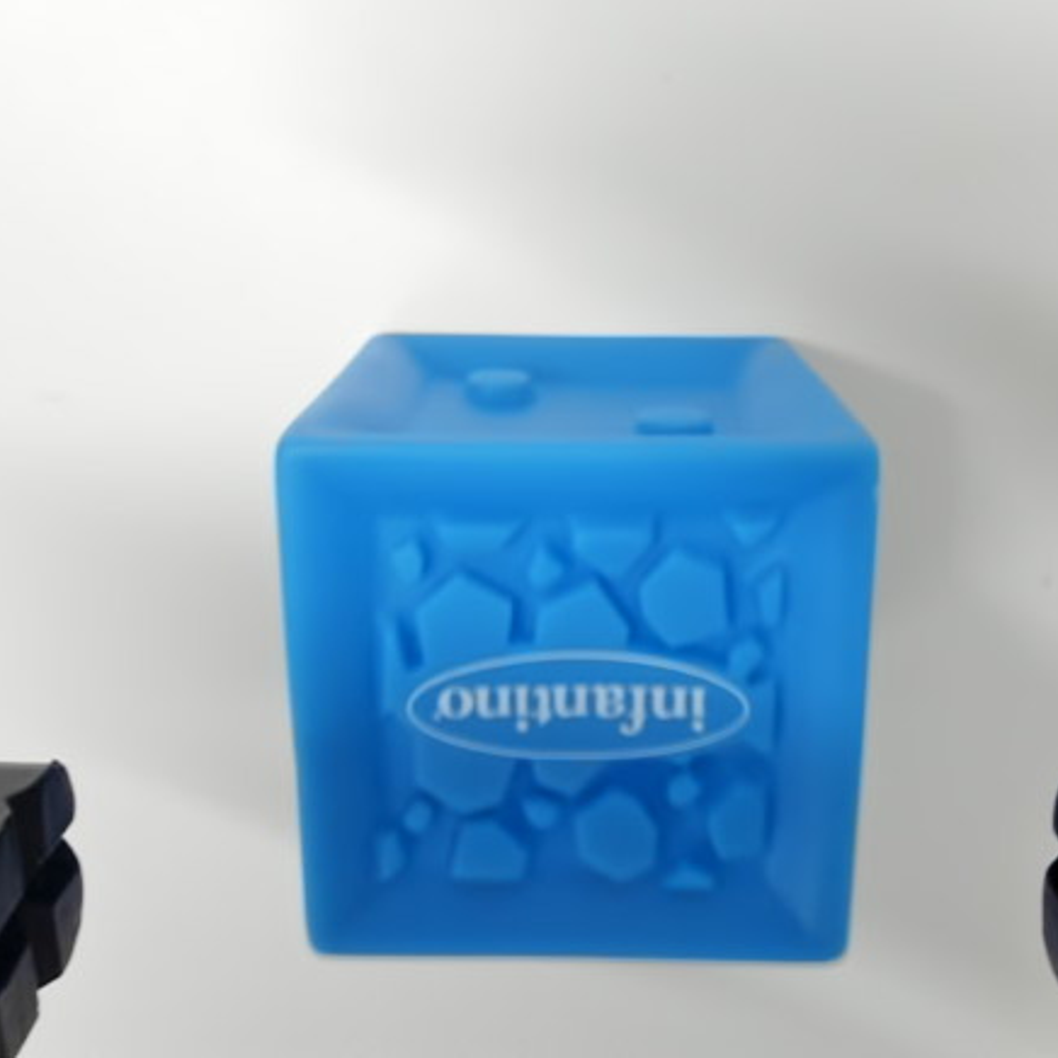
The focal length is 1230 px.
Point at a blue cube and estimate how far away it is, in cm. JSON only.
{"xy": [578, 559], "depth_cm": 11.3}
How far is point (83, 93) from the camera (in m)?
0.151
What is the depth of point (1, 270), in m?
0.157
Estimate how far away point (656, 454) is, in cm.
11.1
